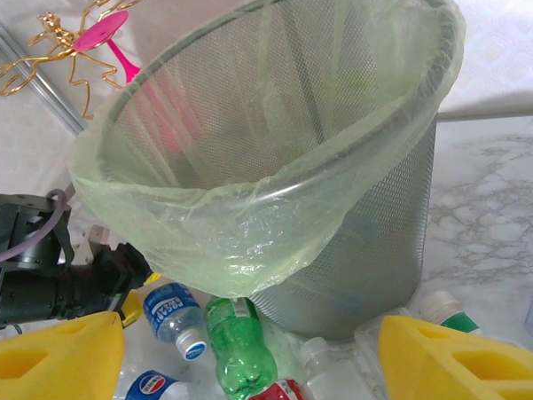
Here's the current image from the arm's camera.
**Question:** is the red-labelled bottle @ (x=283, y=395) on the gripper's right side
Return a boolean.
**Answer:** true

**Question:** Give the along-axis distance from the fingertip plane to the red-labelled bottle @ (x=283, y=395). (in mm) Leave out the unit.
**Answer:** 142

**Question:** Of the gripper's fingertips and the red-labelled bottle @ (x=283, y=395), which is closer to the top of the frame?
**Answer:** the gripper's fingertips

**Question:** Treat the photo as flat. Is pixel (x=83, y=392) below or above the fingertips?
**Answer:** below

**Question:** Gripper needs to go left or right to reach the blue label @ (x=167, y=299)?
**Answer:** left

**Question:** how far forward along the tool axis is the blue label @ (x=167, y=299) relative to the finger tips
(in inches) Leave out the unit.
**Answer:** 10.4

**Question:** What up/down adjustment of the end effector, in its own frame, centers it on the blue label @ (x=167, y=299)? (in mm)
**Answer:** 217 down

